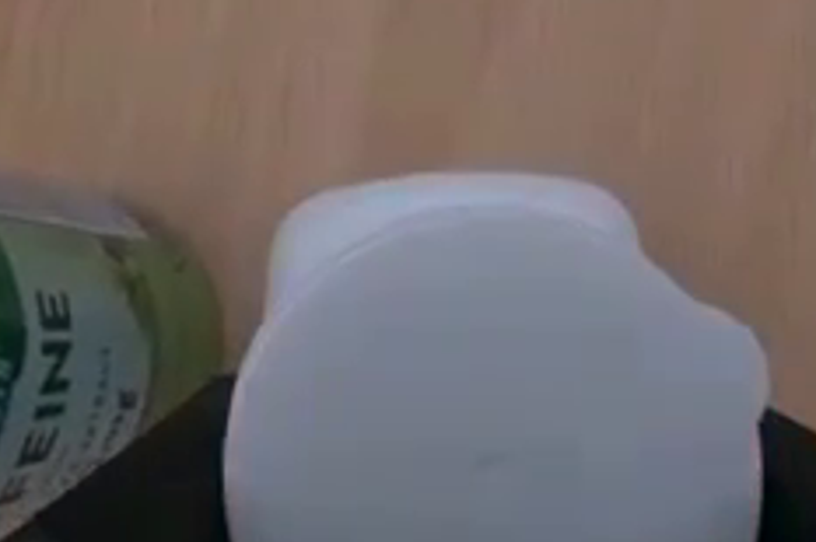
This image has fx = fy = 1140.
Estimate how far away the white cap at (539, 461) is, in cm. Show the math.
True size ≈ 4.0 cm
Edge pixels: (229, 431), (758, 483)
Apparent size = √((758 − 229)² + (483 − 431)²) = 532 px
Depth = focal length × true size ÷ apparent size = 1140 × 4.0 ÷ 532 = 8.6 cm
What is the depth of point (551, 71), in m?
0.171
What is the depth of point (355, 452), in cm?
8.6
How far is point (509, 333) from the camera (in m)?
0.086
